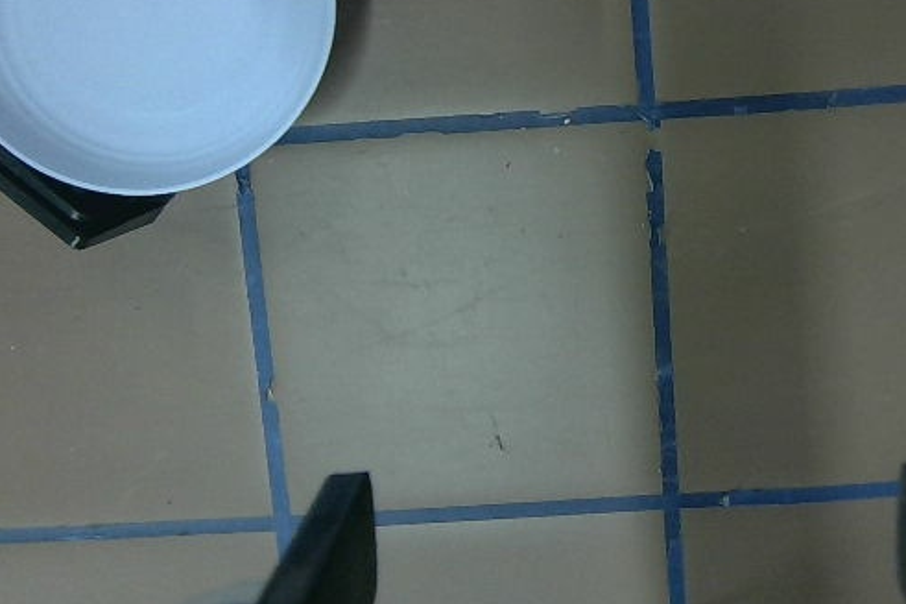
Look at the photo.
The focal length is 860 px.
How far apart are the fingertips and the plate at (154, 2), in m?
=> 0.419 m
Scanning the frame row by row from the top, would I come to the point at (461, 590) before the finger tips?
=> no
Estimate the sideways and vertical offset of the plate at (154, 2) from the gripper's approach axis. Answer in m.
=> left: 0.239 m, then up: 0.120 m
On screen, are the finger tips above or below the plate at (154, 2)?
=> below
